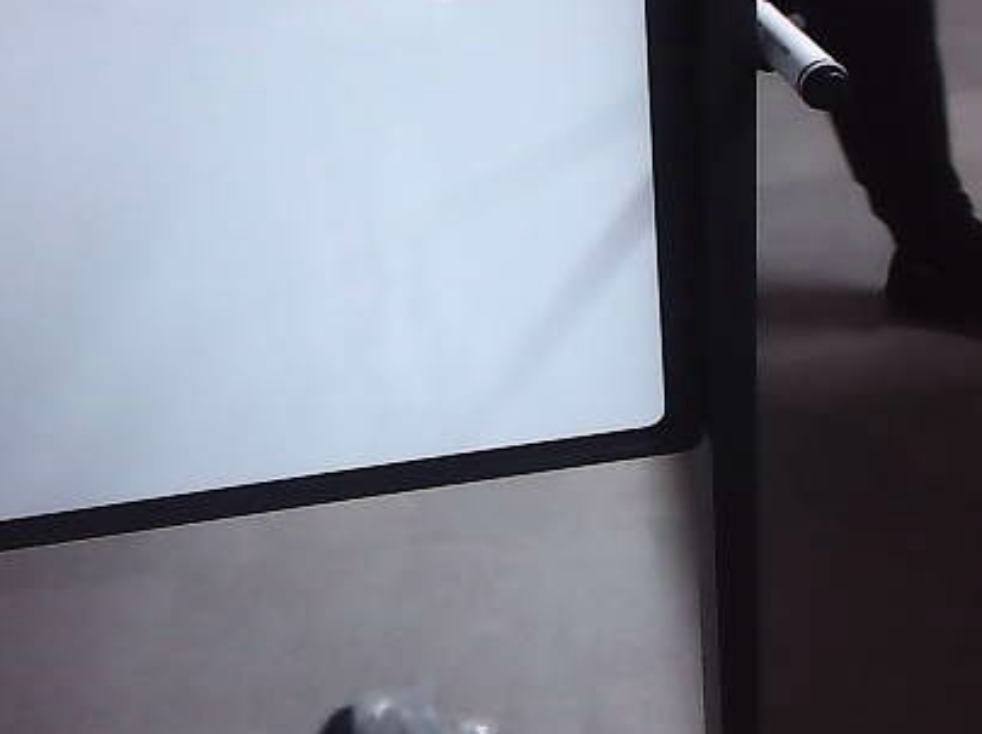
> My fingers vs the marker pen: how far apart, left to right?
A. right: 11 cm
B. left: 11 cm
A
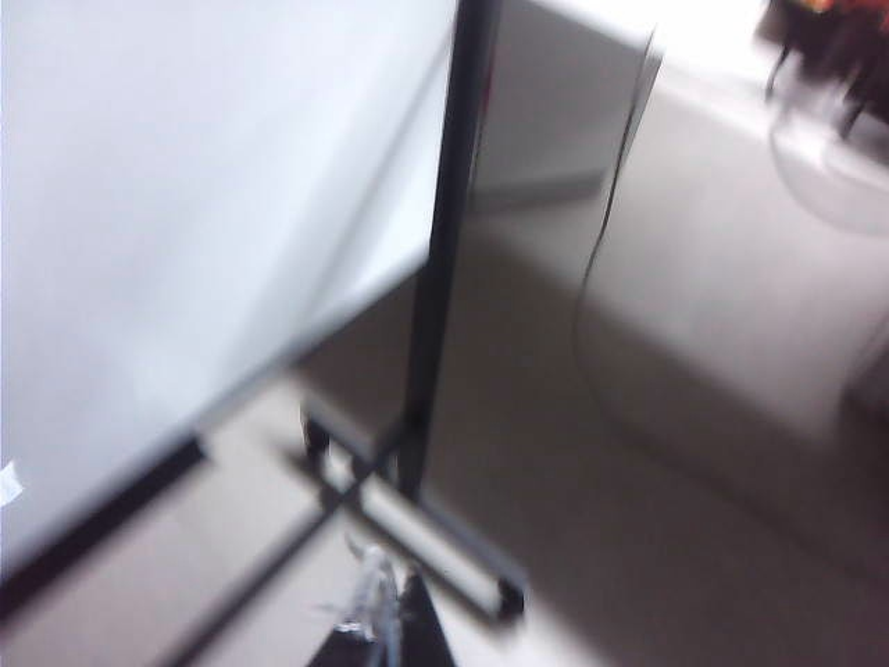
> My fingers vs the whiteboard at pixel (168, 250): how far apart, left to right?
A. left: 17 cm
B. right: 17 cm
A
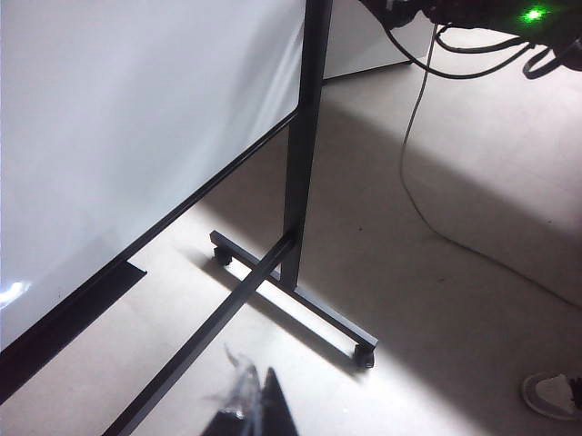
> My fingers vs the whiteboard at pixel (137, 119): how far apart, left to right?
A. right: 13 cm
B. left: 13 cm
B
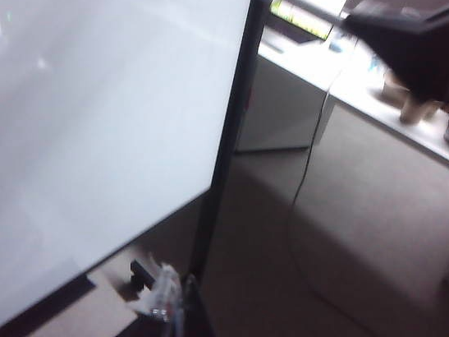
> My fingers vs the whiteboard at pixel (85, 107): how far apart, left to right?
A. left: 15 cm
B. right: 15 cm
A
